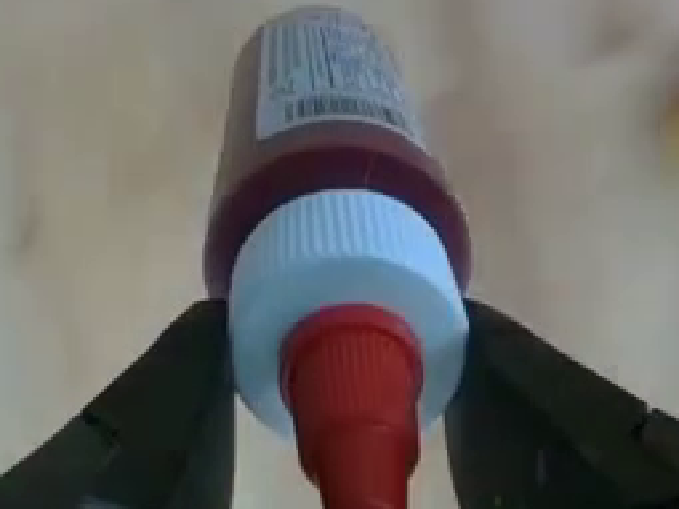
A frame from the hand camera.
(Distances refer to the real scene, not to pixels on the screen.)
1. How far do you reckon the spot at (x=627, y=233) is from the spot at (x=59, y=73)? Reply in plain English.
A string stretched from the spot at (x=627, y=233) to the spot at (x=59, y=73) would measure 18.2 centimeters.
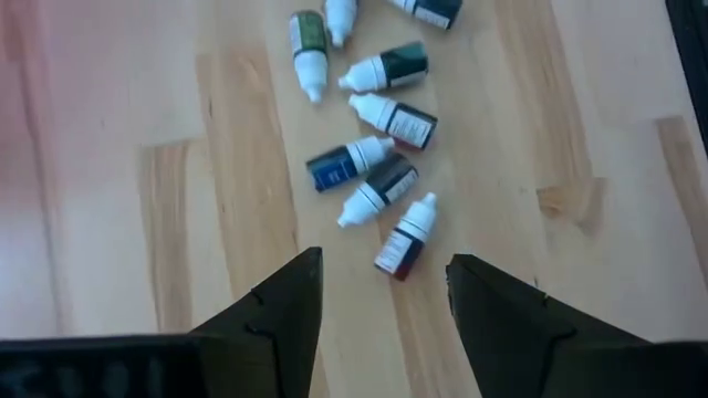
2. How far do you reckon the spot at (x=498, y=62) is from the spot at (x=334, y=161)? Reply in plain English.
A string stretched from the spot at (x=498, y=62) to the spot at (x=334, y=161) would measure 11.1 centimeters.
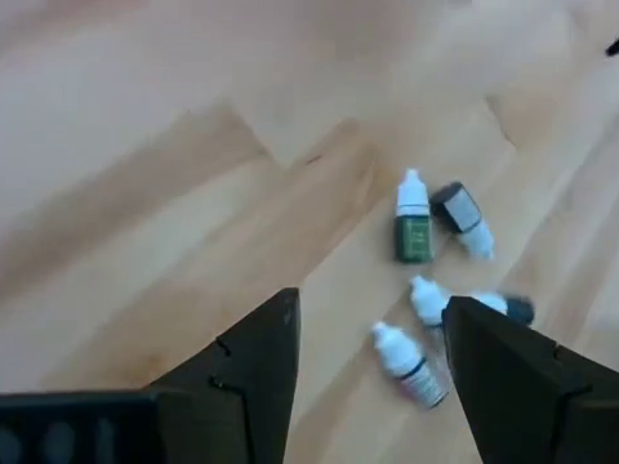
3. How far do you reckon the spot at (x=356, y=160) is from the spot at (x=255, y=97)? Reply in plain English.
A string stretched from the spot at (x=356, y=160) to the spot at (x=255, y=97) would measure 5.7 centimeters.
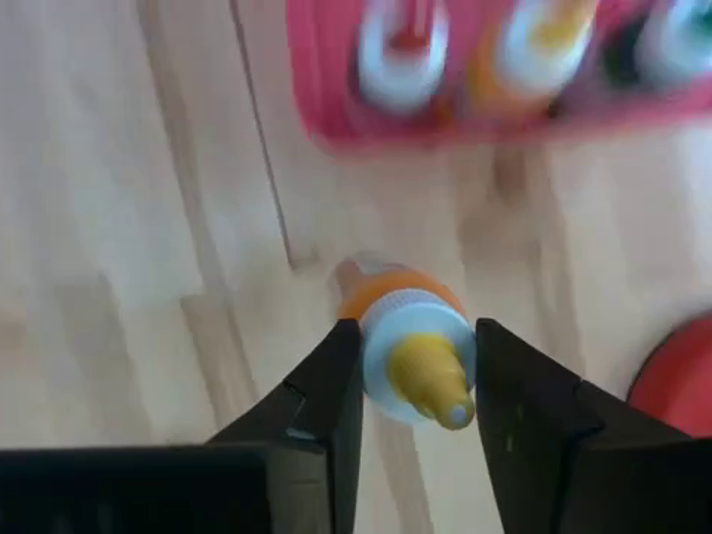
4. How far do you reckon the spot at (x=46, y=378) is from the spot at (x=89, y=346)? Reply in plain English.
A string stretched from the spot at (x=46, y=378) to the spot at (x=89, y=346) would measure 2.6 centimeters.
